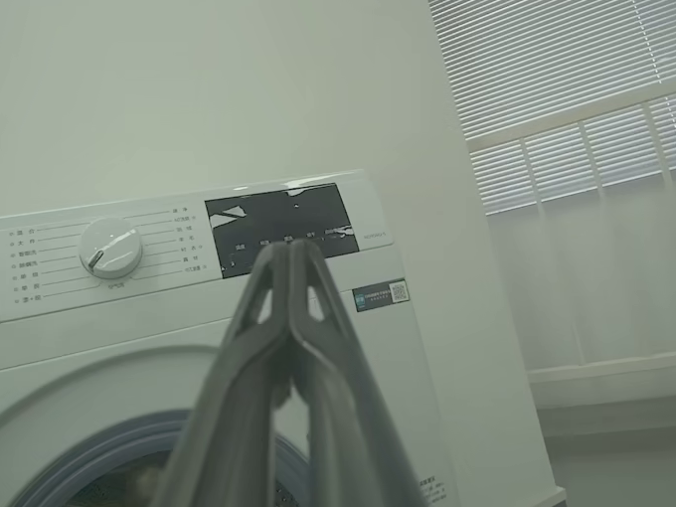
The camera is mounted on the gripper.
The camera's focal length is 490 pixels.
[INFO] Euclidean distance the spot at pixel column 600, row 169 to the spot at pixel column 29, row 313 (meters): 1.73
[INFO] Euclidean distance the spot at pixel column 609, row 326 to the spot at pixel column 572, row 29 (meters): 1.01
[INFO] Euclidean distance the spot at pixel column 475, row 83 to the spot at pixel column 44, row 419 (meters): 1.62
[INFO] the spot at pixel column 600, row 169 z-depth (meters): 1.66
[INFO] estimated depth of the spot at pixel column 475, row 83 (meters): 1.67
